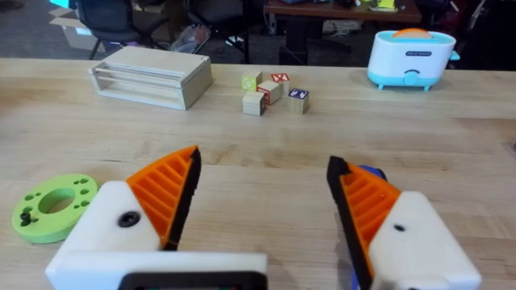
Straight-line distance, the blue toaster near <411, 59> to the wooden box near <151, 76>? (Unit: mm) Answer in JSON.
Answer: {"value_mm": 454}
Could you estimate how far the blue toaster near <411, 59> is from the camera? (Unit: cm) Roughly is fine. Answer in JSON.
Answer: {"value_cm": 51}
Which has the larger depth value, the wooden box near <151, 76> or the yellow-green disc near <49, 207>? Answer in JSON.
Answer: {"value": "wooden box"}
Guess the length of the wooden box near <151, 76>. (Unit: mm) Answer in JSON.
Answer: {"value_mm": 209}
